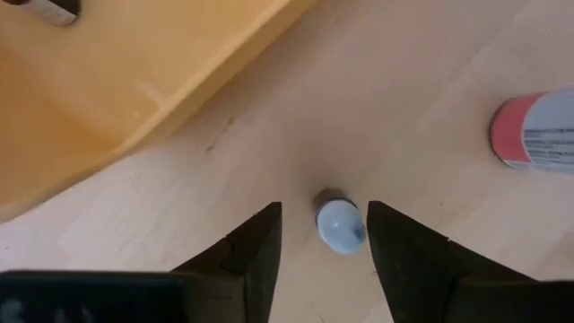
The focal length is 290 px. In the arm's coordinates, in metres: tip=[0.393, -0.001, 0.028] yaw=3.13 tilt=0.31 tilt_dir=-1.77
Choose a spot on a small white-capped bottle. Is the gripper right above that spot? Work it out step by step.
Small white-capped bottle: at (339, 223)
Going straight down, the gripper lands at: (314, 211)
Offset right in the image ≈ 0.008 m
Offset up in the image ≈ -0.003 m
Image right, in the arm's axes = (cos(yaw), sin(yaw)) = (cos(3.13), sin(3.13)) = (-1.000, 0.012)
Image up, in the arm's axes = (-sin(yaw), cos(yaw)) = (-0.012, -1.000)
Move = offset right · image right + offset up · image up = 0.008 · (-1.000, 0.012) + (-0.003) · (-0.012, -1.000) = (-0.008, 0.003) m
New position = tip + move = (0.393, -0.001) + (-0.008, 0.003) = (0.385, 0.002) m
Distance to move = √((-0.008)² + 0.003²) = 0.009 m
Lined up (within 0.02 m)? 0.009 < 0.02, so yes
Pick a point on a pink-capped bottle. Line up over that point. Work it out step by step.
Pink-capped bottle: at (534, 130)
Going straight down, the gripper lands at: (314, 211)
Offset right in the image ≈ 0.089 m
Offset up in the image ≈ 0.032 m
Image right, in the arm's axes = (cos(yaw), sin(yaw)) = (cos(3.13), sin(3.13)) = (-1.000, 0.012)
Image up, in the arm's axes = (-sin(yaw), cos(yaw)) = (-0.012, -1.000)
Move = offset right · image right + offset up · image up = 0.089 · (-1.000, 0.012) + 0.032 · (-0.012, -1.000) = (-0.089, -0.031) m
New position = tip + move = (0.393, -0.001) + (-0.089, -0.031) = (0.304, -0.032) m
Distance to move = √((-0.089)² + (-0.031)²) = 0.094 m
Lined up already (within 0.02 m)? 0.094 ≥ 0.02, so no
